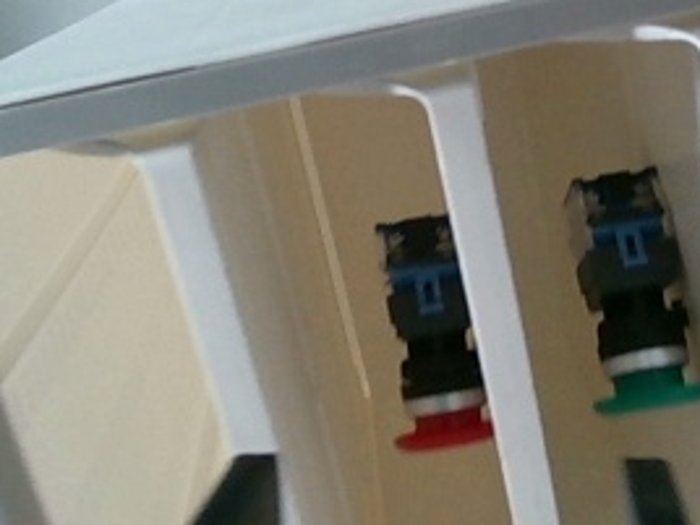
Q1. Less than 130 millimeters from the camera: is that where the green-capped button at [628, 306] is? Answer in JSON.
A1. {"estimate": false}

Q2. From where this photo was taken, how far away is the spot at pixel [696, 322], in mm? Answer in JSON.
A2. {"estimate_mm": 319}

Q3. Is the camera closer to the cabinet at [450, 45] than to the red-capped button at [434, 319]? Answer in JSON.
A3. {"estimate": true}

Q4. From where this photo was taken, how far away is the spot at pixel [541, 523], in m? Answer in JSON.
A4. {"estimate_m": 0.275}

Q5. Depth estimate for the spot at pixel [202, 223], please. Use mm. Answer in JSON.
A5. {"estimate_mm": 244}

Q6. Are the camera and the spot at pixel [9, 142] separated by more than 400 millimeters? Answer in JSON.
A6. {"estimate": false}

